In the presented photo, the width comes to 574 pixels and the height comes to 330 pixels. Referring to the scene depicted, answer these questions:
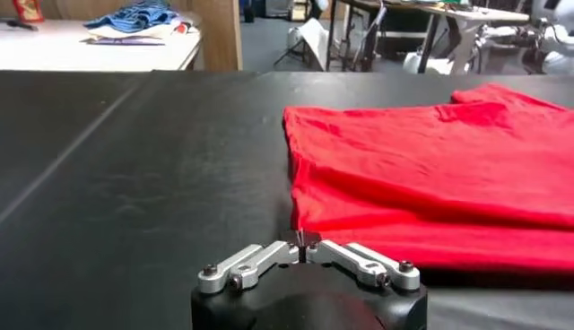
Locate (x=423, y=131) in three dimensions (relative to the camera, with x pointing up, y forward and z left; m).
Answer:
(0.047, 0.401, -0.186)

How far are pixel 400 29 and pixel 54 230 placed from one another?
13.709ft

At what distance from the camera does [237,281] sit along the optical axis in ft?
0.500

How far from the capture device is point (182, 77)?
0.578 metres

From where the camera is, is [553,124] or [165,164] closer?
[165,164]

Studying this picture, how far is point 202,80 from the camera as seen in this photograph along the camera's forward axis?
56.8 cm

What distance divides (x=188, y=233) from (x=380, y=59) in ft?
12.566

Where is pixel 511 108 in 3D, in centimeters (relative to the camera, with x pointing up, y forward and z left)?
(9.0, 46.1, -35.4)

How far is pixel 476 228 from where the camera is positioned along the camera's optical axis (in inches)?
10.11

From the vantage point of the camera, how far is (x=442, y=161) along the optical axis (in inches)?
13.45

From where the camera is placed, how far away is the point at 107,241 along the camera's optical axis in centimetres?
24.1

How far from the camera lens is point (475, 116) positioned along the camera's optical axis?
435 mm

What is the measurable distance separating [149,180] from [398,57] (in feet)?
12.921

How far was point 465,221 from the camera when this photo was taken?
262 mm

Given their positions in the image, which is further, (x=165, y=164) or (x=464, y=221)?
(x=165, y=164)

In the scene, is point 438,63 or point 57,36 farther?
point 438,63

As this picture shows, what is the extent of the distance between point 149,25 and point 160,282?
2.616 feet

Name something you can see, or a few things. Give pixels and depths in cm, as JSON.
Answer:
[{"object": "T-shirt", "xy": [430, 169], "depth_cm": 32.6}]
